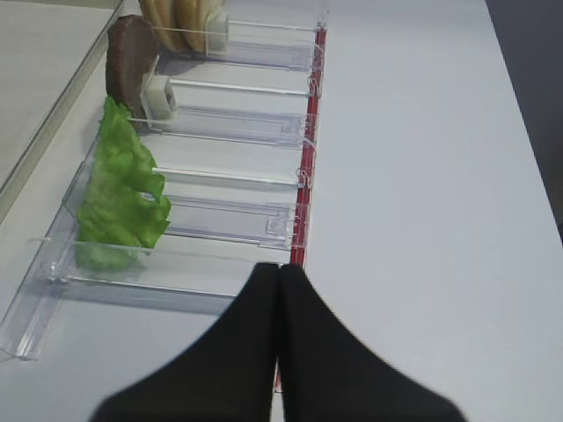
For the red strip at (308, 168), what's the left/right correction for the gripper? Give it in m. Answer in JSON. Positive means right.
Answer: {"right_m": 0.023}
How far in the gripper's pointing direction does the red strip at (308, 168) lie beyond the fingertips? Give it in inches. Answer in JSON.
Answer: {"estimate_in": 10.0}
